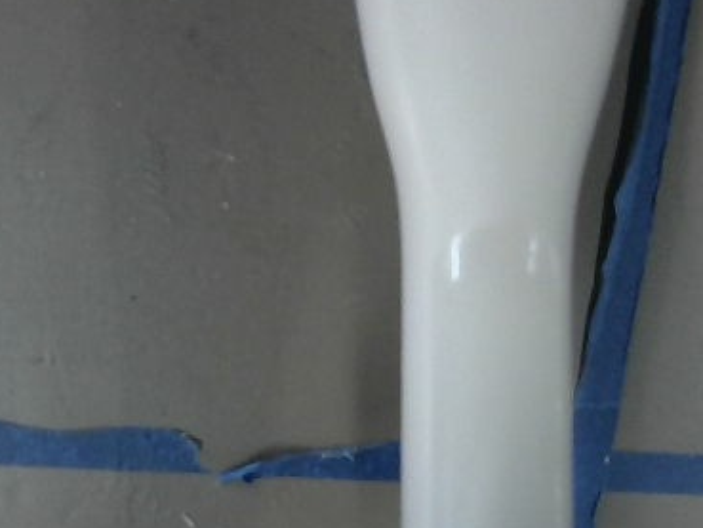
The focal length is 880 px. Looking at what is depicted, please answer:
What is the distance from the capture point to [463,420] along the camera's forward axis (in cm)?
11.5

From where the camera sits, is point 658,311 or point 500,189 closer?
point 500,189

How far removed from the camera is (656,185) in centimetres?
17.3

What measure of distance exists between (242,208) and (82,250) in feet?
0.105

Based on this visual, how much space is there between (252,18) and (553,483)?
0.324 feet

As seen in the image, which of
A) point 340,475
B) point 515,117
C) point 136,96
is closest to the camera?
point 515,117

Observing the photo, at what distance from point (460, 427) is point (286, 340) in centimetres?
7.0

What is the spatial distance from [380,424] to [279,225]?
4.7cm

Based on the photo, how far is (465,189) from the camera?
115 mm

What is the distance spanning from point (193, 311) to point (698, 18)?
0.112 meters

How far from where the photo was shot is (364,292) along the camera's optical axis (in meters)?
0.177

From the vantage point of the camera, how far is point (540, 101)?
115mm

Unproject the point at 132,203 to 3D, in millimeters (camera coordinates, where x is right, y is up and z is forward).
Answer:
(-42, 11, 171)

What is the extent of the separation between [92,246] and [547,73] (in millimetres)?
97

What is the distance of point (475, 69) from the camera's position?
114mm

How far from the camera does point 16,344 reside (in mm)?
177

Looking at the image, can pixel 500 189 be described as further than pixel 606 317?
No

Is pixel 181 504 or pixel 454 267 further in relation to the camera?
pixel 181 504

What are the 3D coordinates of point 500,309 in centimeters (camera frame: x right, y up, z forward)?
(2.0, -0.6, 11.6)

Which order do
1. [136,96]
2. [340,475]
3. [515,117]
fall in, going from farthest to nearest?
[340,475] > [136,96] > [515,117]

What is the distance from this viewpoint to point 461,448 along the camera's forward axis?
0.376 ft

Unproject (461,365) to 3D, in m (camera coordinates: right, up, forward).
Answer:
(0.015, -0.013, 0.116)

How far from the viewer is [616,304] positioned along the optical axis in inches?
7.04
